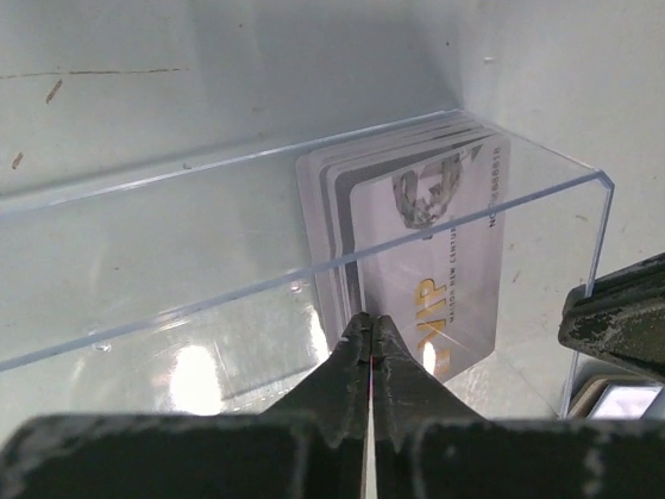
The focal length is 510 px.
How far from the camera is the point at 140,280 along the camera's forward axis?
15.4 cm

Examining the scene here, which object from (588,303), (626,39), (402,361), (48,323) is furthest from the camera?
(626,39)

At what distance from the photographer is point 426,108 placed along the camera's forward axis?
160 mm

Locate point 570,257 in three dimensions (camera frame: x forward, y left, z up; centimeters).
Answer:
(22.1, -10.7, -0.4)

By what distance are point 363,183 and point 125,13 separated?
67 millimetres

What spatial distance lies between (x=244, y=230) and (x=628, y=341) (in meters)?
0.113

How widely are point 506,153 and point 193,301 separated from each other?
10.6 cm

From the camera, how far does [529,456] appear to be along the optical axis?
0.031m

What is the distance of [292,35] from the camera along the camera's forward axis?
0.136 m

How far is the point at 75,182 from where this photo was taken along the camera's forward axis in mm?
135

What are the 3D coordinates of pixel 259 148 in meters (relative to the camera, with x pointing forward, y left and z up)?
(0.148, 0.020, 0.028)

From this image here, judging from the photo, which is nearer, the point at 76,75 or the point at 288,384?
the point at 76,75

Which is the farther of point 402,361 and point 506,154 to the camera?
point 506,154

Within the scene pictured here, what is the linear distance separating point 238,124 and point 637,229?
19.1 centimetres

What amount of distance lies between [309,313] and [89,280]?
0.229 feet

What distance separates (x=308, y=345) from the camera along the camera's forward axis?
0.622ft

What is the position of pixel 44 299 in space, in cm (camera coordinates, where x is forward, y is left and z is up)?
(14.7, 7.8, -1.4)

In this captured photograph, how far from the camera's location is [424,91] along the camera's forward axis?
0.156 m

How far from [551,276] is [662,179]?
0.067 meters

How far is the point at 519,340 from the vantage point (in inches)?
9.26

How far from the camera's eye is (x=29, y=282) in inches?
5.64

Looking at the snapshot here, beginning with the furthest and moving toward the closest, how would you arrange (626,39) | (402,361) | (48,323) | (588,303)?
(626,39) > (48,323) > (588,303) > (402,361)

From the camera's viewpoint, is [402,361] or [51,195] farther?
[51,195]
